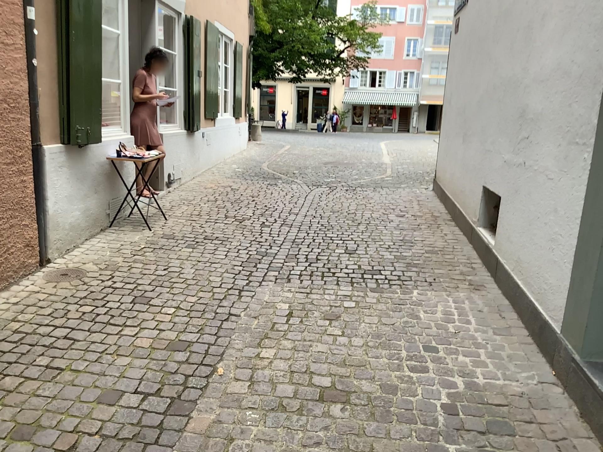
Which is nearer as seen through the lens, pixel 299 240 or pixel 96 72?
pixel 96 72

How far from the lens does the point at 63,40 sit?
3.71 metres

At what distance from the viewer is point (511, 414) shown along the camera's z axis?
86.5 inches

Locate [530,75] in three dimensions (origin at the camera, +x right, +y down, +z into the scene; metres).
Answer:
(1.53, -0.99, 3.28)

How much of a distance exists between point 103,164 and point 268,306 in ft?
7.37

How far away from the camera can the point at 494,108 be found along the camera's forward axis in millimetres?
4129

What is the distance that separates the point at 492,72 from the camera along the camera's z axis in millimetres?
4320

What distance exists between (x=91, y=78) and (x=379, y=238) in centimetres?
287

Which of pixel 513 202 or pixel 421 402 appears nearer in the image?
pixel 421 402

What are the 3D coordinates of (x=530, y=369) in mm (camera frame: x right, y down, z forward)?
(1200, 738, 2572)

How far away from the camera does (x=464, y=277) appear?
3842 millimetres

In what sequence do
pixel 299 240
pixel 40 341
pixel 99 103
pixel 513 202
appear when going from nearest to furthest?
pixel 40 341, pixel 513 202, pixel 99 103, pixel 299 240

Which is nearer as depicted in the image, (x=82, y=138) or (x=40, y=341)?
(x=40, y=341)

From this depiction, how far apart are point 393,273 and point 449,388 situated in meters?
1.59

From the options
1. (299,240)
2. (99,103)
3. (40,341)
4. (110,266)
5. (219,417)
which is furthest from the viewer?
(299,240)

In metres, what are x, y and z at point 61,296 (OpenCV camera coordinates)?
(-1.51, 0.45, 3.20)

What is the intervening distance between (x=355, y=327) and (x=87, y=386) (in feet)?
4.86

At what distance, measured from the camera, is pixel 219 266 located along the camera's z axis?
395 cm

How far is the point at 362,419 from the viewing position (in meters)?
2.14

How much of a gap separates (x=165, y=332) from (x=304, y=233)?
2.31 meters

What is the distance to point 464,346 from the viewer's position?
278cm

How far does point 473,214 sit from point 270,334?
2.71 m

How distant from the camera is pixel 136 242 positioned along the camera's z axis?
4355mm
